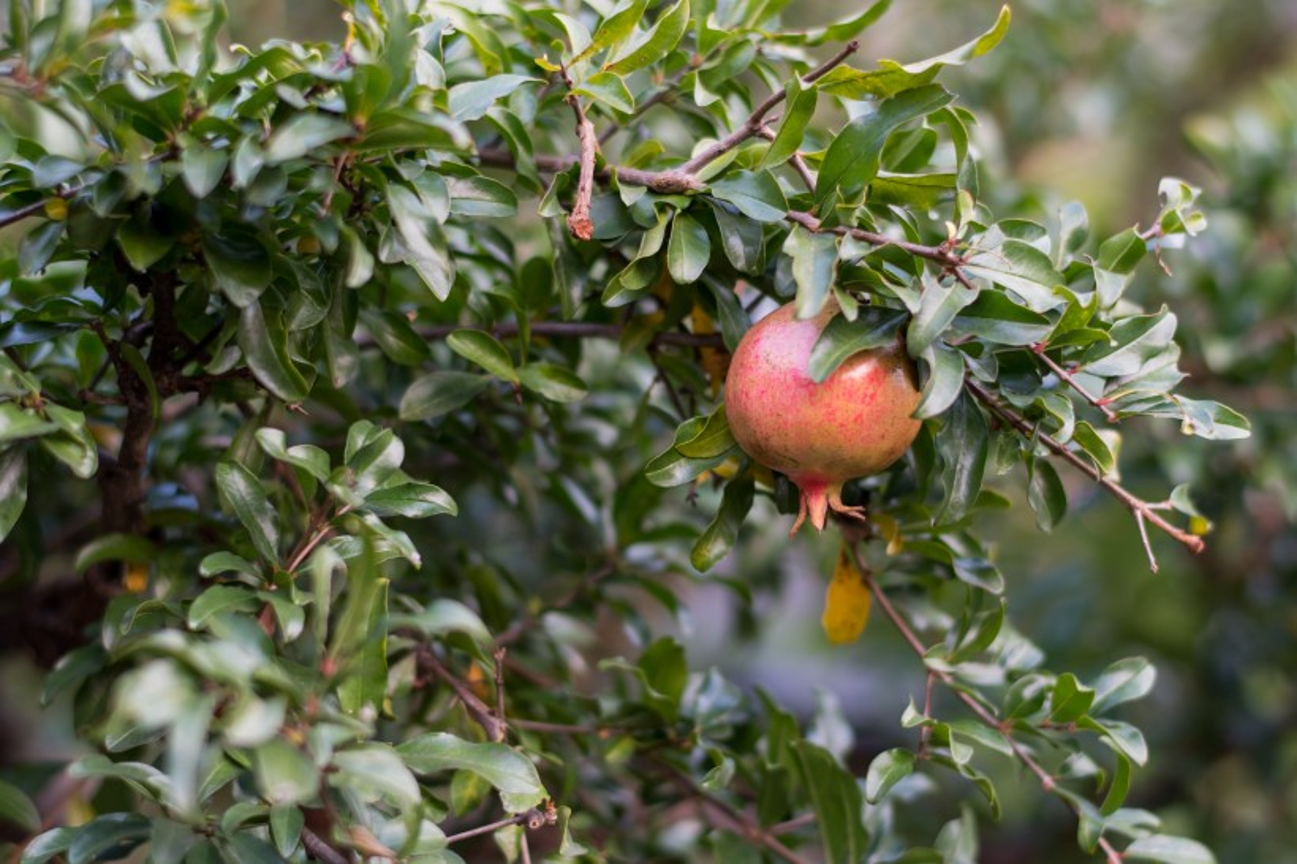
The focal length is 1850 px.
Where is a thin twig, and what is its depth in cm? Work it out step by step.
Location: (576, 334)
Opposite edges: (361, 337), (722, 341)
Size in the image = √((722 - 361)² + (341 - 337)²) = 361 px
Actual size ≈ 15.0 cm
Depth = focal length · actual size / size in the image = 1850 · 15.0 / 361 = 76.9 cm
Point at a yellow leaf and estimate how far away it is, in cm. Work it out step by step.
Location: (845, 602)
Opposite edges: (843, 644), (845, 543)
Size in the image = √((845 - 843)² + (644 - 543)²) = 101 px
Actual size ≈ 4.2 cm
Depth = focal length · actual size / size in the image = 1850 · 4.2 / 101 = 76.9 cm
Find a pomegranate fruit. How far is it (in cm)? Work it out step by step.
Location: (820, 410)
Opposite edges: (739, 344), (886, 466)
Size in the image = √((886 - 739)² + (466 - 344)²) = 191 px
Actual size ≈ 6.6 cm
Depth = focal length · actual size / size in the image = 1850 · 6.6 / 191 = 63.9 cm
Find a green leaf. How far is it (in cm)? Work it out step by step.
Location: (478, 763)
Opposite edges: (400, 744), (544, 790)
Size in the image = √((544 - 400)² + (790 - 744)²) = 151 px
Actual size ≈ 5.1 cm
Depth = focal length · actual size / size in the image = 1850 · 5.1 / 151 = 62.5 cm
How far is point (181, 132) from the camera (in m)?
0.62
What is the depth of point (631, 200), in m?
0.67
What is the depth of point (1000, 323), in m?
0.64
